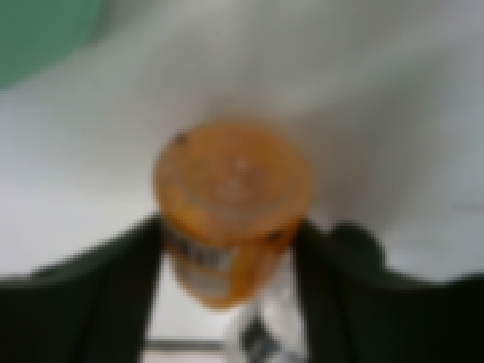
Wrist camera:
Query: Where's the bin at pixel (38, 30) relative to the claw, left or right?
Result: The bin at pixel (38, 30) lies to the gripper's left.
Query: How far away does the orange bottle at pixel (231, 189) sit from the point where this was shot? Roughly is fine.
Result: The image puts the orange bottle at pixel (231, 189) at a depth of 5 in.
